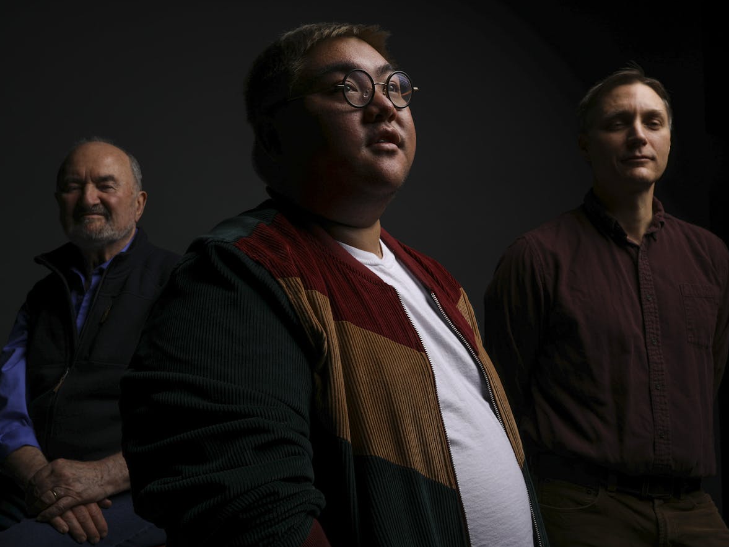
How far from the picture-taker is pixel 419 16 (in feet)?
10.6

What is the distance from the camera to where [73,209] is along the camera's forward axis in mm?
2265

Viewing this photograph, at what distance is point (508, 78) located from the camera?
325 centimetres

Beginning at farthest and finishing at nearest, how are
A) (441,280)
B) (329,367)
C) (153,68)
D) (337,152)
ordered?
1. (153,68)
2. (441,280)
3. (337,152)
4. (329,367)

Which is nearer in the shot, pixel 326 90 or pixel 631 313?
pixel 326 90

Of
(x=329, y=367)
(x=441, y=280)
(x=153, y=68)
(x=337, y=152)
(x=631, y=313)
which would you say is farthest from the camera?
(x=153, y=68)

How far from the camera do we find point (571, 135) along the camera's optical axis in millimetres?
3266

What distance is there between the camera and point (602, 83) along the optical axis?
6.42 ft

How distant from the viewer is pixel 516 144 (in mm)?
3248

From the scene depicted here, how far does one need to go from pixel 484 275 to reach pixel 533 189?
1.47ft

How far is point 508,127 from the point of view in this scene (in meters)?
3.25

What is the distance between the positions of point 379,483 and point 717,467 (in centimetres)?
233

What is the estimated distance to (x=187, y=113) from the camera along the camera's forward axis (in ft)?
10.3

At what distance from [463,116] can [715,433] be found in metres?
1.66

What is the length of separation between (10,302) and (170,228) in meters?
0.72

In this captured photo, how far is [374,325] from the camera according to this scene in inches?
38.5

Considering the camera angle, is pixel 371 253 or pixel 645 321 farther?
pixel 645 321

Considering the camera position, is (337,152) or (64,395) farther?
(64,395)

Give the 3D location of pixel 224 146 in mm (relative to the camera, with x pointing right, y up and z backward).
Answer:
(-610, 553, -3140)

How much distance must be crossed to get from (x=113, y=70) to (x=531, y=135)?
6.10 feet

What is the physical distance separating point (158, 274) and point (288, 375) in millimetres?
1417

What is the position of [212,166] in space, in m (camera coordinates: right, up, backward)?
(-0.66, 0.46, -3.12)

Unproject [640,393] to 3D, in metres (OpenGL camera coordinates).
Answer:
(0.66, -0.29, -1.73)
